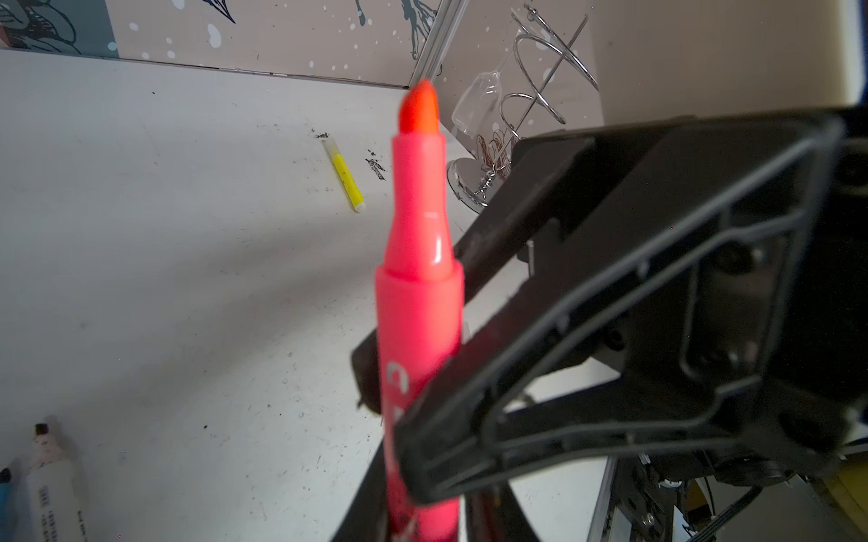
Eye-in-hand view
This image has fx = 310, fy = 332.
Question: What's the forward offset of the yellow marker pen near (357, 200) from the fingertips along the tool axis?
(A) 60.8 centimetres
(B) 18.3 centimetres
(C) 33.3 centimetres
(D) 110.7 centimetres
Answer: (C)

Question: L/R offset to the yellow marker pen near (357, 200) from the tips?
(A) 9.8 centimetres right
(B) 9.8 centimetres left
Answer: (B)

